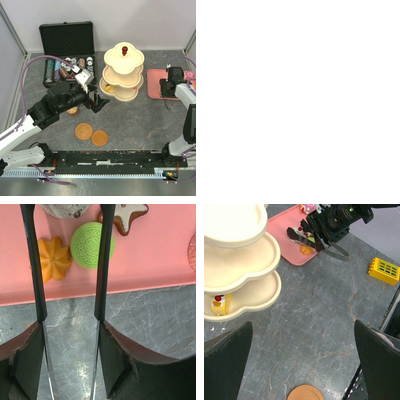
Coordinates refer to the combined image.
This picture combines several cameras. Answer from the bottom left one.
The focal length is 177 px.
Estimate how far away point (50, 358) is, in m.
0.220
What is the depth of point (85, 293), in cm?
18.3
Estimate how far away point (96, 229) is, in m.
0.165
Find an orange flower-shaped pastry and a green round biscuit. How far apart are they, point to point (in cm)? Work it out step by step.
Orange flower-shaped pastry: at (55, 259), depth ≈ 16.6 cm
Green round biscuit: at (87, 245), depth ≈ 16.9 cm
Offset in the image plane ≈ 3.3 cm
Depth offset = 16.9 - 16.6 = 0.3 cm
Total distance = √(offset in the image plane² + depth offset²) = √(3.3² + 0.3²) = 3.3 cm
